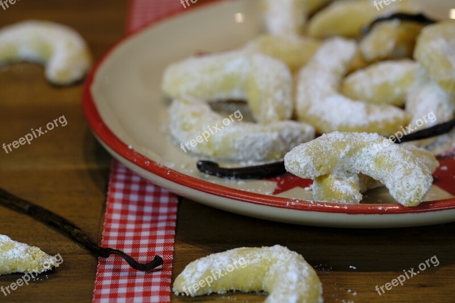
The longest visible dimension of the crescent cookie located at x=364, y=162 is 54 millimeters.
